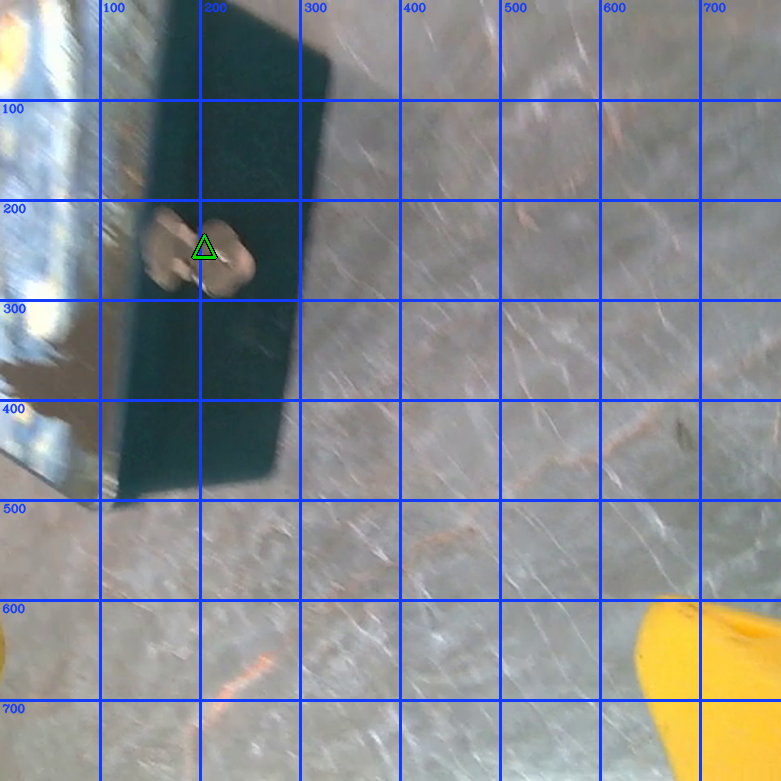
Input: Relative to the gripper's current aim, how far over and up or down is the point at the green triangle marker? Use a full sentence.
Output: You point straight at the point at the green triangle marker after moving 3.7 centimetres left and 2.3 centimetres up.
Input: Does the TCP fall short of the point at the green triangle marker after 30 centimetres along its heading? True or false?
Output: false
